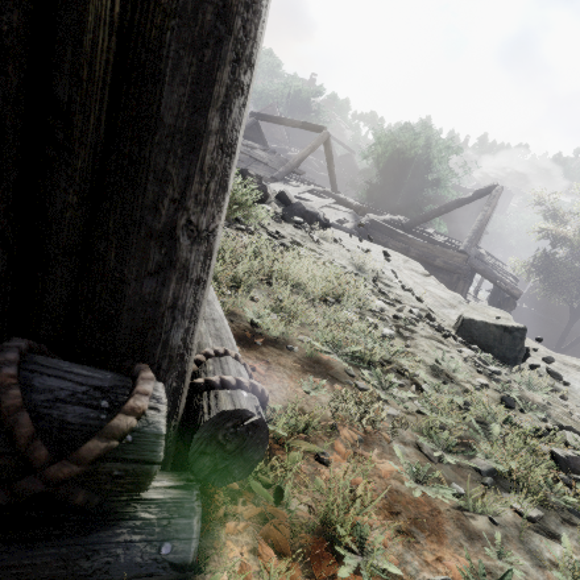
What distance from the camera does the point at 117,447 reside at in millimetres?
742

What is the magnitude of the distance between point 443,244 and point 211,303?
64.2 feet

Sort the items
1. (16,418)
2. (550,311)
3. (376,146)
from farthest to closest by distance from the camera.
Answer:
(550,311) → (376,146) → (16,418)

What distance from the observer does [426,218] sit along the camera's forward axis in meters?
20.2

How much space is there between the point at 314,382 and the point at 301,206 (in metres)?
5.65

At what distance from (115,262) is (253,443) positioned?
1.93ft

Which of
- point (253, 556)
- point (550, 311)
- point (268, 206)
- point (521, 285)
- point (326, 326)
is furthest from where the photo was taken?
point (521, 285)

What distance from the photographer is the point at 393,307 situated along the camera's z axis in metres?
4.10

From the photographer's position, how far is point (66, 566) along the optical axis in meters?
0.78

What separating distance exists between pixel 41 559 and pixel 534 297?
4237cm

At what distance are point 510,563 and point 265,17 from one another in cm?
181

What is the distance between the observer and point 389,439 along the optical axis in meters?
1.89

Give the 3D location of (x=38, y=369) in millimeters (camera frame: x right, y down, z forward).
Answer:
(-432, 139, 717)

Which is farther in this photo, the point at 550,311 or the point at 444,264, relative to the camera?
the point at 550,311

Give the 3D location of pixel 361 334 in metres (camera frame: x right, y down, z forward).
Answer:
(0.49, 0.31, 2.85)

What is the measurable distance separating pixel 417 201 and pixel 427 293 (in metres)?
29.3

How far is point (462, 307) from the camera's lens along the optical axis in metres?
6.18

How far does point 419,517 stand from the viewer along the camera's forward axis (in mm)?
1501

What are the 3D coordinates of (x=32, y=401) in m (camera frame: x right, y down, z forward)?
(-0.43, 0.19, 0.69)

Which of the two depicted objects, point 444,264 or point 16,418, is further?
point 444,264

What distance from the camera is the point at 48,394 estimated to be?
2.31ft

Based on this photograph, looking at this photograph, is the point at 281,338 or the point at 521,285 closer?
the point at 281,338

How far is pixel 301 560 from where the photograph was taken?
3.84 ft
